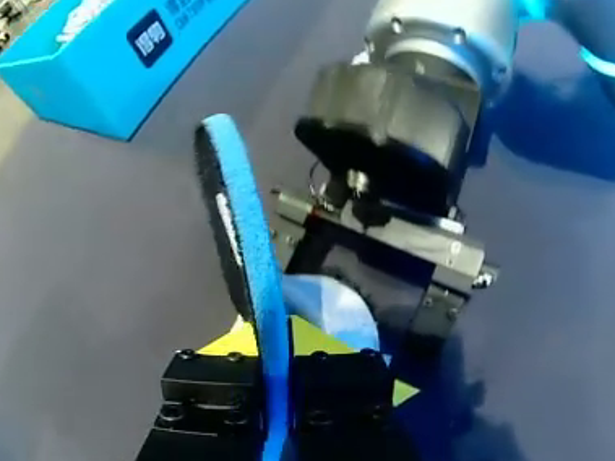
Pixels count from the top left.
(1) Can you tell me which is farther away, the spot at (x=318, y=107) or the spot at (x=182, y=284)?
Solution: The spot at (x=182, y=284)
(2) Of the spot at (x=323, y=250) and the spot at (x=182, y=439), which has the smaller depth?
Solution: The spot at (x=182, y=439)
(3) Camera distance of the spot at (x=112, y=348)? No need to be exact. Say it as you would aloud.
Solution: Ten inches
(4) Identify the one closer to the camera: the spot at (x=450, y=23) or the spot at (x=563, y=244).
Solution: The spot at (x=450, y=23)
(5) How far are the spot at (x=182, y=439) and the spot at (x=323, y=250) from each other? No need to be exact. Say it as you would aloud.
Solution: Eight inches
